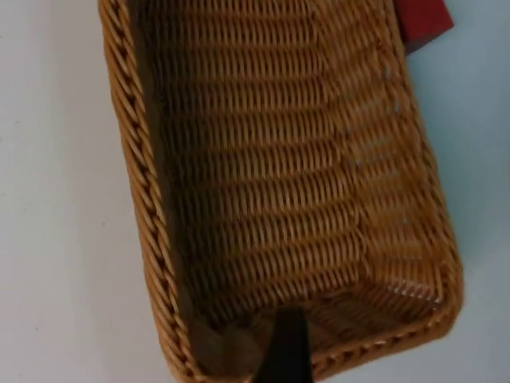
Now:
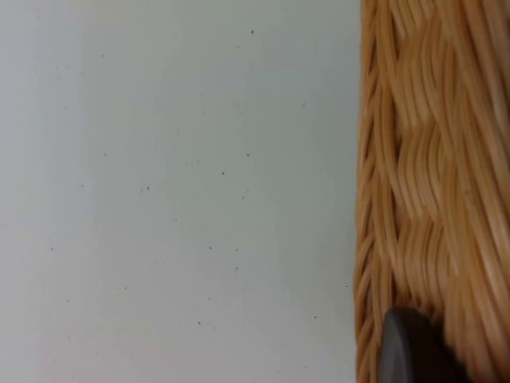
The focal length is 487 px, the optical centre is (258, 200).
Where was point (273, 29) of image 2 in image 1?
[20, 27]
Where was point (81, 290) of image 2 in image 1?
out of view
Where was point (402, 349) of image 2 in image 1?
on the gripper
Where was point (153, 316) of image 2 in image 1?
out of view
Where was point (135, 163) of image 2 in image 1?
out of view
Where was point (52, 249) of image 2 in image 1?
out of view
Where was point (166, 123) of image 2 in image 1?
out of view
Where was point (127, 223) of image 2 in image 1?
out of view
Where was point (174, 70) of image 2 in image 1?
out of view
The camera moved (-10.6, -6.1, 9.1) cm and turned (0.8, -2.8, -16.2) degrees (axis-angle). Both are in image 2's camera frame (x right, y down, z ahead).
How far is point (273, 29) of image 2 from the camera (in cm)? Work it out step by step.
Same point in image 1: (20, 27)
Lens distortion: small
Without the rotation = (20, 27) rotated by (-0.8, 2.8, 16.2) degrees = (104, -17)
Disparity in x = 104 - 273 = -169 px
Pixels from centre = 104 - 258 = -154 px
Depth = (focal length * move right - pixels from centre * move ahead) / disparity = (487 * (-10.6) - (-154) * 9.1) / (-169) = (-5162.2 - (-1401.4)) / (-169) = -3760.8 / (-169) = 22.3 cm
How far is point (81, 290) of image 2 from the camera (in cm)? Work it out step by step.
Same point in image 1: out of view, so can't triangulate
Estimated depth ~ 19.1 cm
